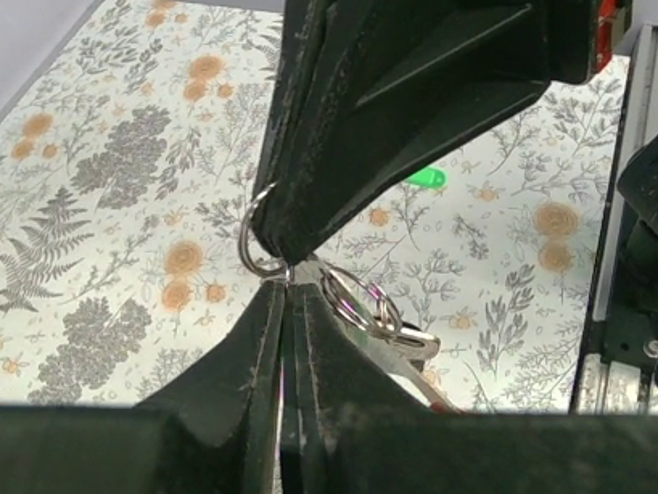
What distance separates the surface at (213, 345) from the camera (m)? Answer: I'd say 0.564 metres.
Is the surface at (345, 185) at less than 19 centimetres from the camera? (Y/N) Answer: Y
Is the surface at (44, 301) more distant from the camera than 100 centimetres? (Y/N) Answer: N
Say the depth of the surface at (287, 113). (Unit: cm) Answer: The surface at (287, 113) sits about 13.2 centimetres away.
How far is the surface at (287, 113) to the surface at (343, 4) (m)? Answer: 0.025 metres
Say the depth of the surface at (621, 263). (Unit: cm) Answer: Somewhere near 54.2 centimetres.
